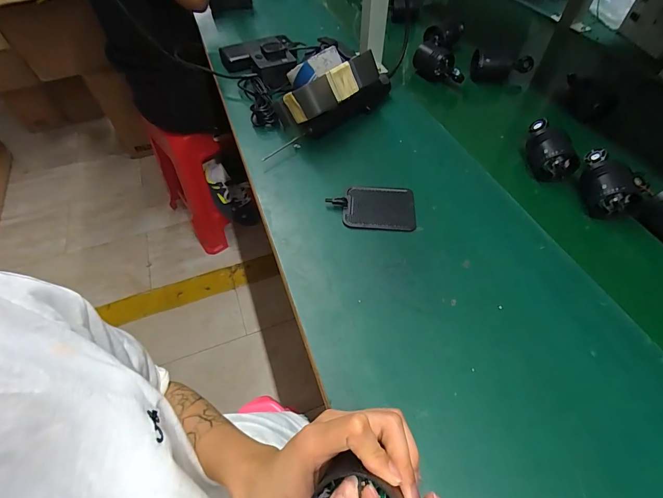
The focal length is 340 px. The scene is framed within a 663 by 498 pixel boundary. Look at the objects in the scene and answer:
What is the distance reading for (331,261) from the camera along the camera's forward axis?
0.43m

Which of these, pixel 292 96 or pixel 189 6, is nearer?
pixel 292 96

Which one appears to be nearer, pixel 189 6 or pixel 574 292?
pixel 574 292

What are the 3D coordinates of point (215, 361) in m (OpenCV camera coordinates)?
(-0.377, 0.364, 1.099)

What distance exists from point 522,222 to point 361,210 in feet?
0.74

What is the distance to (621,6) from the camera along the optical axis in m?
0.96

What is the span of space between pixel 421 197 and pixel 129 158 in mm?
1845

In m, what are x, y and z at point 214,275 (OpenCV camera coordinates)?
(-0.455, 0.104, 1.314)

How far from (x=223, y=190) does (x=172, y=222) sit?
1.439ft

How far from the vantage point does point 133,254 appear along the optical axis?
1.40 metres

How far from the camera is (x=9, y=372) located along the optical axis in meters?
0.19

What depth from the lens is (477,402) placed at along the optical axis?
327 mm

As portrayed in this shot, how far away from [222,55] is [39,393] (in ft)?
2.39

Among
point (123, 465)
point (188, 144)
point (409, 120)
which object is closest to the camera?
point (123, 465)

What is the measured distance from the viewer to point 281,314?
3.876ft

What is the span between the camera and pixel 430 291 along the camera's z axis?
402 mm

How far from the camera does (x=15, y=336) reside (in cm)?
20.6

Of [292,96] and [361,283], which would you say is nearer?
[361,283]

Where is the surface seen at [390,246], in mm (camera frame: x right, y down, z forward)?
(76, -4, 442)

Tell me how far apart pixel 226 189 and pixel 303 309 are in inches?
35.71

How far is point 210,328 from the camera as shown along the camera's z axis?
1169mm

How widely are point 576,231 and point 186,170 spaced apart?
114.5 centimetres

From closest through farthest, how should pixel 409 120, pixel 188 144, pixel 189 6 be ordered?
pixel 409 120, pixel 189 6, pixel 188 144
